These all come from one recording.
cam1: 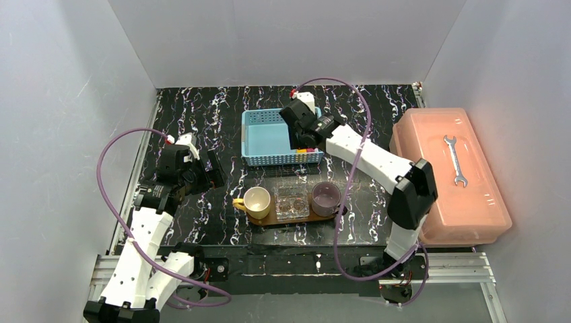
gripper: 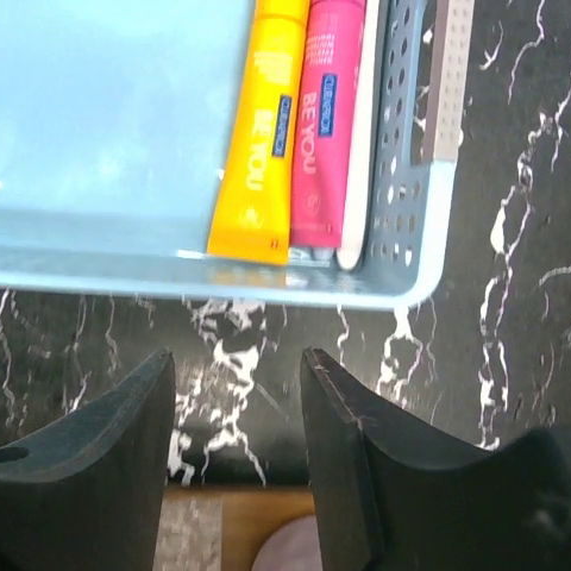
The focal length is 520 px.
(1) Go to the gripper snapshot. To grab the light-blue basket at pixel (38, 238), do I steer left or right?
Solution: left
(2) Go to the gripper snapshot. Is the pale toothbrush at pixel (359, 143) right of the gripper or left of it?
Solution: right
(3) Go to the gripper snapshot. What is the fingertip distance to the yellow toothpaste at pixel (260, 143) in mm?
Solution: approximately 158 mm
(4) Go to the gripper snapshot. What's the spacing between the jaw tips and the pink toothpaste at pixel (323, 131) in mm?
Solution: approximately 160 mm
